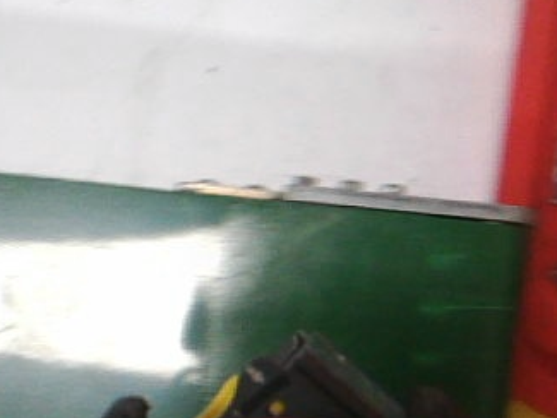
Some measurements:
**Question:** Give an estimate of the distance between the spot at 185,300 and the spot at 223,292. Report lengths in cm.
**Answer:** 1.1 cm

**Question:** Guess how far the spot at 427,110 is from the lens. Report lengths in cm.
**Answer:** 33.1 cm

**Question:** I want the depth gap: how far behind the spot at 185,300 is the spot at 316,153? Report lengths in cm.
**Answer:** 8.1 cm

